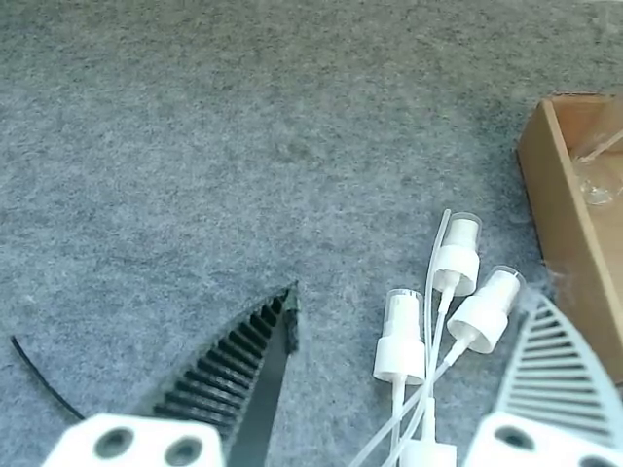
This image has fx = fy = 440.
[INFO] the spot at pixel [4, 334] depth (inches): 8
[INFO] real distance the spot at pixel [4, 334] to the spot at pixel [133, 134] (inches): 5
[INFO] distance from camera to the spot at pixel [311, 347] (inches): 8
[INFO] the spot at pixel [70, 353] ↔ the spot at pixel [327, 91] distance (inches): 9
